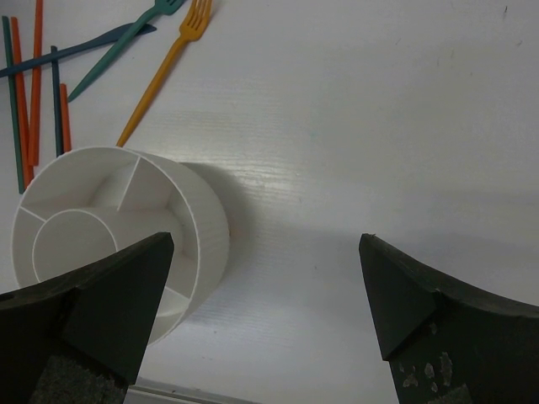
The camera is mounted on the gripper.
how far in front of the tool tip is the thin orange plastic chopstick near <38, 29>, along the approach
Use centimetres. Answer in JSON. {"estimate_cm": 26.7}
How far do I shift left or right to line up with the thin orange plastic chopstick near <38, 29>? Use centimetres. Answer in JSON. Use signs: + is right. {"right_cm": -24.2}
